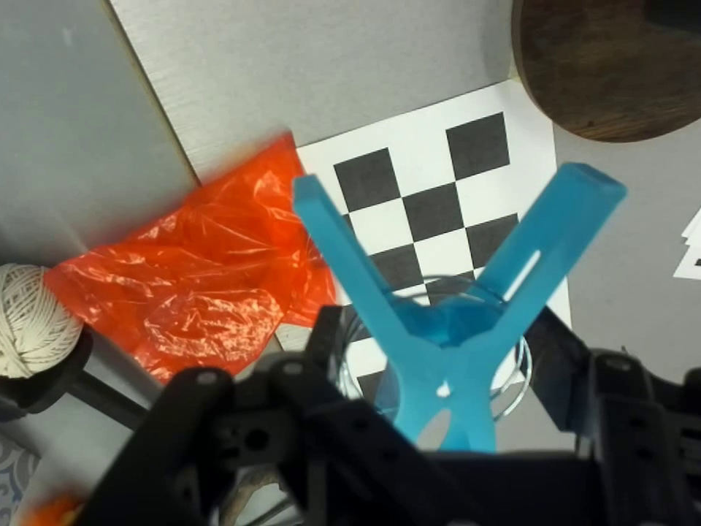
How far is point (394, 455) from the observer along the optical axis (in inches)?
3.47

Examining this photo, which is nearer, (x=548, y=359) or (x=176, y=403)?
(x=176, y=403)

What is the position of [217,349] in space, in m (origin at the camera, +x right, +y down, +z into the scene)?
(-0.104, 0.068, 0.416)

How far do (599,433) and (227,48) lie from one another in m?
0.31

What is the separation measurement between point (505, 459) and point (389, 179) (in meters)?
0.30

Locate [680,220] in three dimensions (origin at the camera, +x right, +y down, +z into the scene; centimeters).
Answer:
(25.2, -3.2, 42.2)

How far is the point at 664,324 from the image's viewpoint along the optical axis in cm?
47.4

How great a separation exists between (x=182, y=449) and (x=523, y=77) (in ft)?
1.06

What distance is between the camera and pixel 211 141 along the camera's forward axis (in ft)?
1.18

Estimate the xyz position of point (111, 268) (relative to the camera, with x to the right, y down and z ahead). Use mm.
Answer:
(-166, 4, 366)

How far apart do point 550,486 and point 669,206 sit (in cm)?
39.2

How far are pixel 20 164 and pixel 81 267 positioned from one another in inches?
3.17

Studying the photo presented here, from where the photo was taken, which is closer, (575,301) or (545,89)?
(545,89)

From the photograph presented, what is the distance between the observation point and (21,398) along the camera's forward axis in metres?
0.38

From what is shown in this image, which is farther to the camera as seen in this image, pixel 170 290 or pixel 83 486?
pixel 83 486

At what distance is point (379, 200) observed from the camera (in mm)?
392

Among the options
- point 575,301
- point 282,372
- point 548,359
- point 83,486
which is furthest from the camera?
point 83,486

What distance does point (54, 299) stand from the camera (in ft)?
1.16

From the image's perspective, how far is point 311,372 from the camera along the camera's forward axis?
0.12m

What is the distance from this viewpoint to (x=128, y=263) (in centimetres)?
36.7

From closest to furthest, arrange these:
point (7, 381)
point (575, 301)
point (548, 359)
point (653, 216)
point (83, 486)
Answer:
point (548, 359) < point (7, 381) < point (653, 216) < point (575, 301) < point (83, 486)

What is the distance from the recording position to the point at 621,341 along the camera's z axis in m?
0.48

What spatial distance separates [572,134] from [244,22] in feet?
0.73
